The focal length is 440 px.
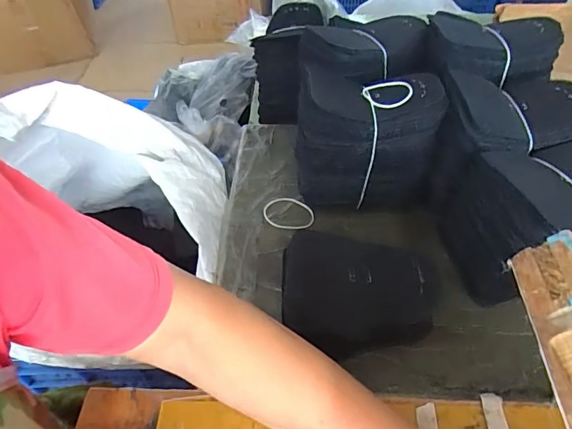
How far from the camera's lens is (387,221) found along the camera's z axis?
529 millimetres

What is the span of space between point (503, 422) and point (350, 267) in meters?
0.175

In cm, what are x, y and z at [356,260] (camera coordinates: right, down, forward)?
(6.7, 4.4, 42.4)

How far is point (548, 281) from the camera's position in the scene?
192 mm

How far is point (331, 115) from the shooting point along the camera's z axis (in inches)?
17.10

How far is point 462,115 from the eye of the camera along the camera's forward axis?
17.34 inches

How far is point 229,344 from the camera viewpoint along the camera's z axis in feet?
0.987

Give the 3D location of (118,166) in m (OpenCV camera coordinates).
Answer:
(-0.278, -0.080, 0.737)

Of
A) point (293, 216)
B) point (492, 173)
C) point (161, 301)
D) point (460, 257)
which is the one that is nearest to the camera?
point (161, 301)

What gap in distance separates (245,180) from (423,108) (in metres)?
0.247

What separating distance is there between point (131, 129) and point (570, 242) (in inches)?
22.16

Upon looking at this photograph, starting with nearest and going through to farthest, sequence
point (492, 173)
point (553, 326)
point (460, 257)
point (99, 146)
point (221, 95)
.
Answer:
point (553, 326)
point (492, 173)
point (460, 257)
point (99, 146)
point (221, 95)

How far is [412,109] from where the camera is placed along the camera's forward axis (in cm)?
45.4

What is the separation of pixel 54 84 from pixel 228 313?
0.466m

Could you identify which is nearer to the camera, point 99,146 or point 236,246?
point 236,246

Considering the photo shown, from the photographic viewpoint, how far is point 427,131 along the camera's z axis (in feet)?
1.477

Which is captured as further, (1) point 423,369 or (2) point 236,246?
(2) point 236,246

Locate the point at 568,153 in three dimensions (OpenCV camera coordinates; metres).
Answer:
(0.279, -0.060, 0.436)

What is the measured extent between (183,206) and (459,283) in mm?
333

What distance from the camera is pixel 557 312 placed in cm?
18.3

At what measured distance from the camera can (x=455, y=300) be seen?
0.469m

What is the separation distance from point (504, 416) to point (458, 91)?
0.303 meters

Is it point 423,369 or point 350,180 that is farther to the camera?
point 350,180
